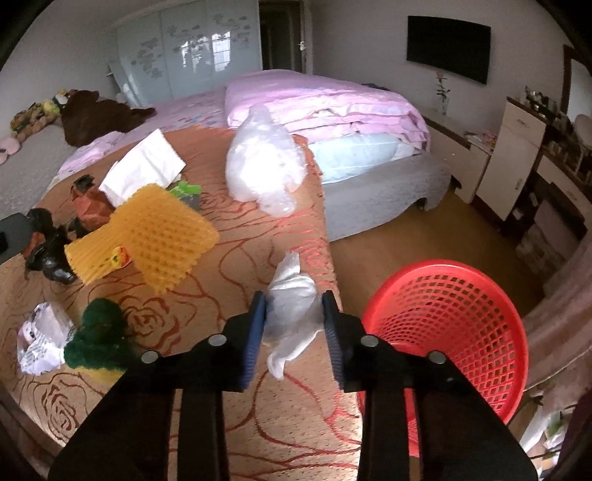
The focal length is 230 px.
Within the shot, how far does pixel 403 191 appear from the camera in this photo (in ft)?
2.945

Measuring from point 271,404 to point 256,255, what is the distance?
0.340 ft

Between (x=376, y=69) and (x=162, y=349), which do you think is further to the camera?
(x=376, y=69)

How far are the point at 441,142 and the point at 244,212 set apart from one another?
1.616 m

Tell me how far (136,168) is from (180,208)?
8.5 centimetres

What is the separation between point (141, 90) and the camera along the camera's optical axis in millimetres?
2317

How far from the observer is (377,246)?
95.9 centimetres

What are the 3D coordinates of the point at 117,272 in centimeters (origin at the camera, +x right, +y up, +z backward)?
(-15.4, -2.5, -15.3)

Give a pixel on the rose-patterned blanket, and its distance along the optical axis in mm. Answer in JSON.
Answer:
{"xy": [229, 259], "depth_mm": 164}

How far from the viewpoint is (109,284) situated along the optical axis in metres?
0.144

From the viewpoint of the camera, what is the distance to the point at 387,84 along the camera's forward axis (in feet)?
6.277

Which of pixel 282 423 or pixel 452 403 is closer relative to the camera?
pixel 452 403

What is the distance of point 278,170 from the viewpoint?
18.8 centimetres

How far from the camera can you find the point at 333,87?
0.782 metres

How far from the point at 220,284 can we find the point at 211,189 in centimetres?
12.4

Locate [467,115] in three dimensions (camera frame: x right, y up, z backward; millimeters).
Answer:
(1356, 999, -1168)

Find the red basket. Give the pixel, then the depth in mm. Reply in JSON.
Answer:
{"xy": [448, 333], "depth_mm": 250}

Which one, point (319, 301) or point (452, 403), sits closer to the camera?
point (452, 403)

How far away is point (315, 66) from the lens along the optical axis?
3136mm
